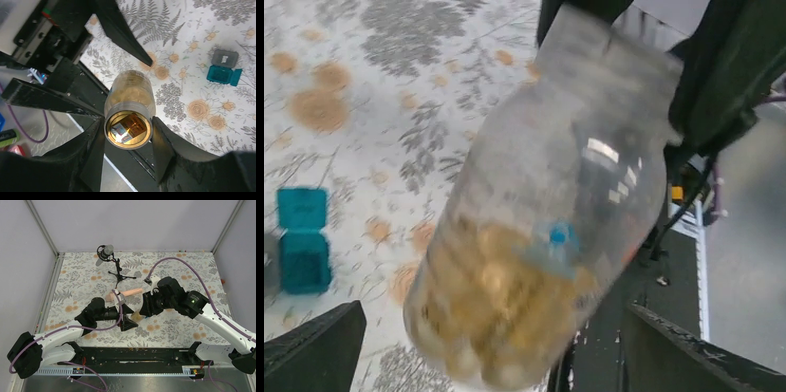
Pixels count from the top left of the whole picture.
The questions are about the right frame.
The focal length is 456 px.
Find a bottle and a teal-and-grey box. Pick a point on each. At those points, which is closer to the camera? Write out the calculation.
Bottle: pixel (532, 201), depth ≈ 9.8 cm
Teal-and-grey box: pixel (279, 254), depth ≈ 27.8 cm
Depths: 9.8 < 27.8
Answer: bottle
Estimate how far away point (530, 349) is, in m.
0.120
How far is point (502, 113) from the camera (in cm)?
10.1
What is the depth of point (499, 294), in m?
0.108
